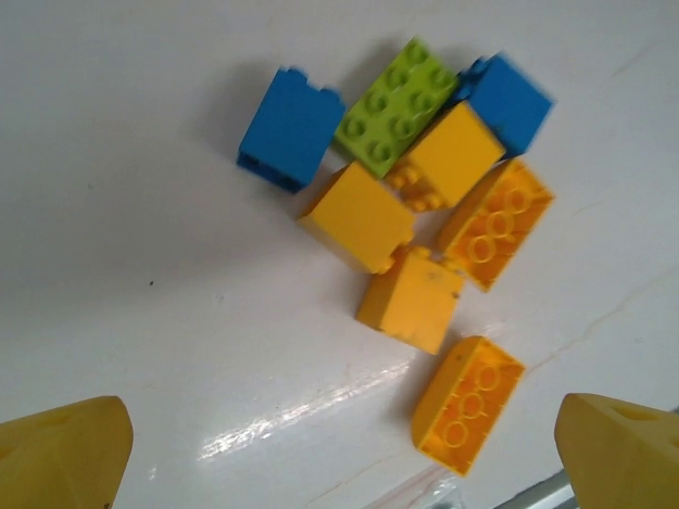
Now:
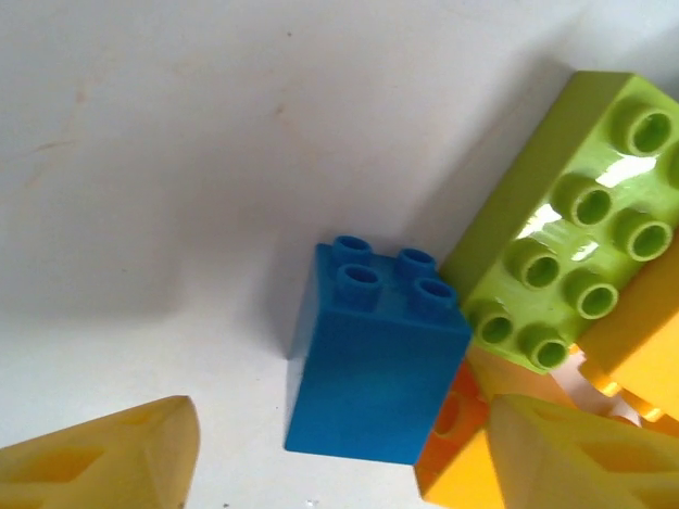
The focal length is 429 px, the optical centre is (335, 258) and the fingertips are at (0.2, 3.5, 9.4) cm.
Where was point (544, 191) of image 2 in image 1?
[381, 72]
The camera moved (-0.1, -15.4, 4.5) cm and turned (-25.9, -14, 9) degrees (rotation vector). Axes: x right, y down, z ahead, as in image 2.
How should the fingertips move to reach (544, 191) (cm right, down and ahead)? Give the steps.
Match in image 1: (381, 72)
Lens distortion: small
With the camera's turn undone = (381, 72) rotated by (25.9, 14, -9) degrees = (472, -288)
Disparity in y = -288 - 191 = -479 px
Pixels from centre = -288 - 258 = -546 px
Depth = (focal length × move down - pixels from centre × move ahead) / disparity = (429 × (-15.4) - (-546) × 4.5) / (-479) = (-6606.6 - (-2457)) / (-479) = -4149.6 / (-479) = 8.7 cm
Right of the camera = (x - centre x) × depth / focal length = (544 - 335) × 8.7 / 429 = 4.2 cm
Down from the camera = (y - centre y) × depth / focal length = (191 - 258) × 8.7 / 429 = -1.4 cm
Offset = (right, down, depth) - fingertips = (4.2, -1.4, 8.7) - (0.2, 3.5, 9.4) = (4.0, -4.9, -0.7) cm
Is that point where the fingertips would close? no
